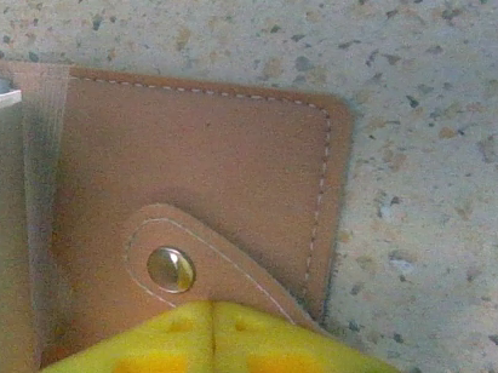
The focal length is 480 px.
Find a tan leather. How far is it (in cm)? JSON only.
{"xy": [244, 162], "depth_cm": 9.5}
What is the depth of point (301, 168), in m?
0.090
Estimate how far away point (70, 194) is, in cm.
11.1
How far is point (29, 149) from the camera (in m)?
0.114
